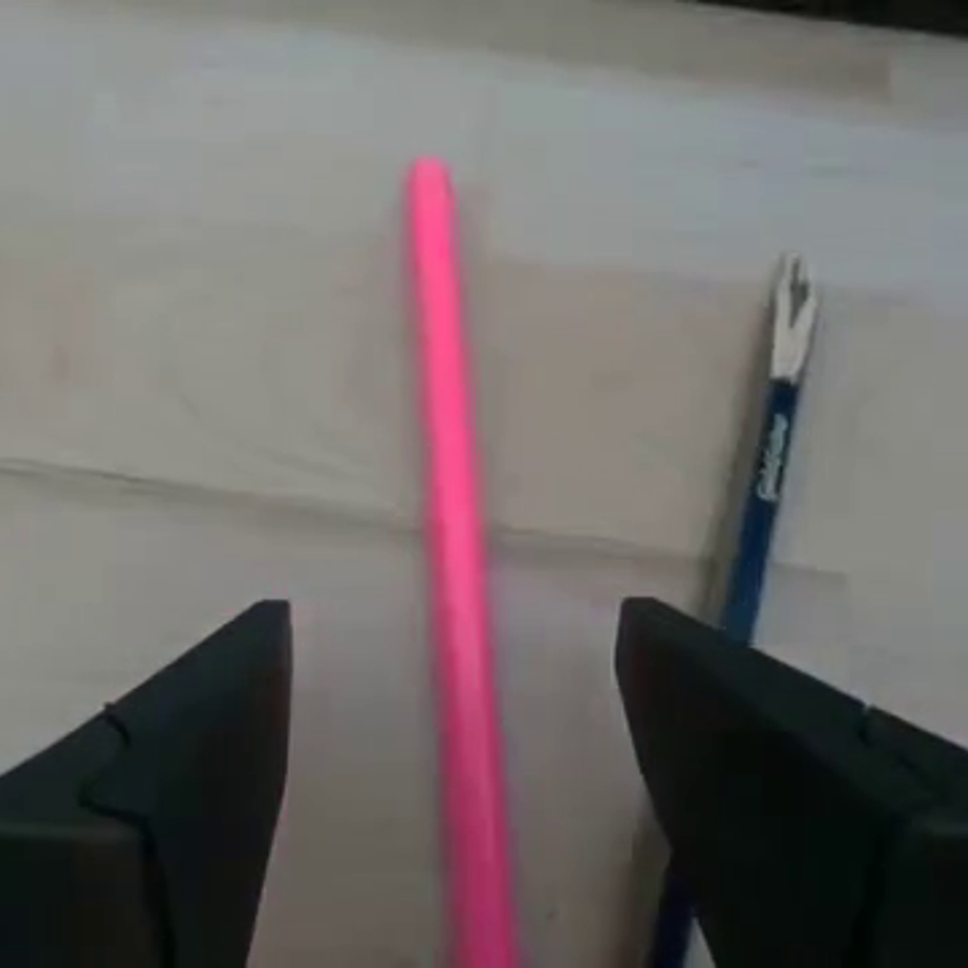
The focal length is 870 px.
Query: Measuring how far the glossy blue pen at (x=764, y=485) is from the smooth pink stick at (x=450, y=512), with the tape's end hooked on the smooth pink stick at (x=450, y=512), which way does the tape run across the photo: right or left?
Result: right
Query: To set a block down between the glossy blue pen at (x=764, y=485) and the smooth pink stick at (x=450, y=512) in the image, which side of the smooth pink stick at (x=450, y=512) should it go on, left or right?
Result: right
